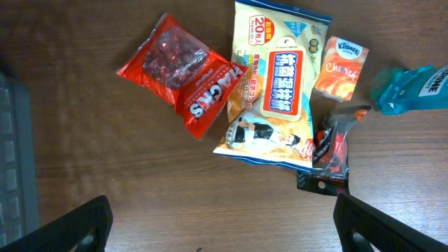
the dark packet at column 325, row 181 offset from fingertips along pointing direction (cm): 18.1
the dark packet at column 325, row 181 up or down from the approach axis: down
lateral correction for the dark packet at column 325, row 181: right
